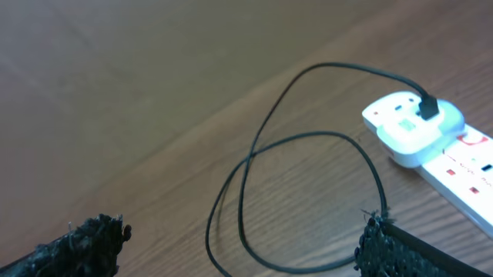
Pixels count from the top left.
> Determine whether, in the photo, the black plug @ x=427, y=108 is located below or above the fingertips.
Above.
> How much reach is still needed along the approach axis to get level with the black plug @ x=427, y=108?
5.9 inches.
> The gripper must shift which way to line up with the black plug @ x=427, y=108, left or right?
Right.
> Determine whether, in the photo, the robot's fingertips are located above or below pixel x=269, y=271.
Above.
